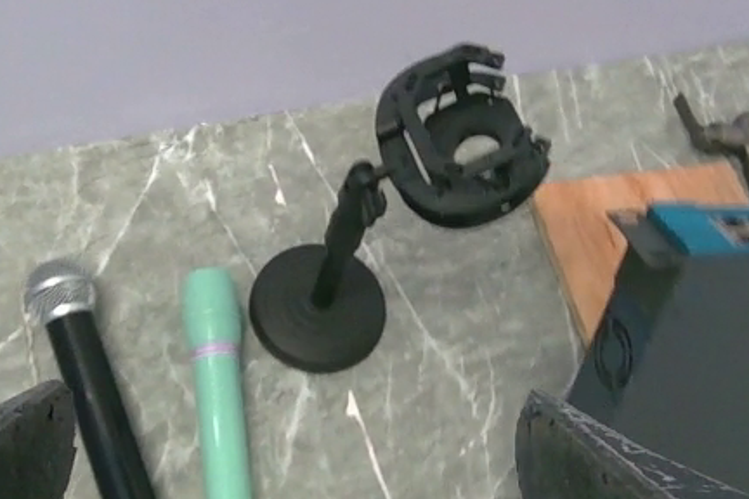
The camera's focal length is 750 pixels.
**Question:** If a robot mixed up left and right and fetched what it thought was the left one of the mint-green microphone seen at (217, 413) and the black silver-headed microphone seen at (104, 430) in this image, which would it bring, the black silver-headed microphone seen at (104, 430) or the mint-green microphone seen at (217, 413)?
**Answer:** the mint-green microphone

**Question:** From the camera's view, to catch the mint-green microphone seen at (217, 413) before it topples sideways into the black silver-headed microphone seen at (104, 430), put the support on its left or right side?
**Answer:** left

